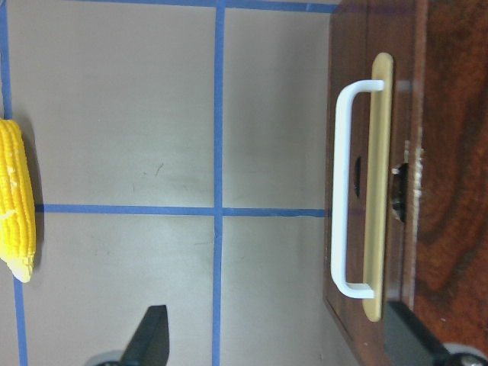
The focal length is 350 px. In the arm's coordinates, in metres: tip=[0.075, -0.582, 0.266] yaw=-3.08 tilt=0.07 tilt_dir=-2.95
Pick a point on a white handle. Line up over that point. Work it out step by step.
White handle: at (353, 290)
Where the gripper would land: (241, 208)
Gap right in the picture ≈ 0.078 m
Gap up in the picture ≈ -0.038 m
Picture right, in the arm's axes = (cos(yaw), sin(yaw)) = (cos(-3.08), sin(-3.08)) = (-0.998, -0.062)
Picture up, in the arm's axes = (-sin(yaw), cos(yaw)) = (0.062, -0.998)
Move = gap right × picture right + gap up × picture up = 0.078 × (-0.998, -0.062) + (-0.038) × (0.062, -0.998) = (-0.080, 0.033) m
Goal = tip + move = (0.075, -0.582) + (-0.080, 0.033) = (-0.005, -0.549) m
Length of the move = √((-0.080)² + 0.033²) = 0.087 m
Lined up before the move (within 0.02 m)? 0.087 ≥ 0.02, so no
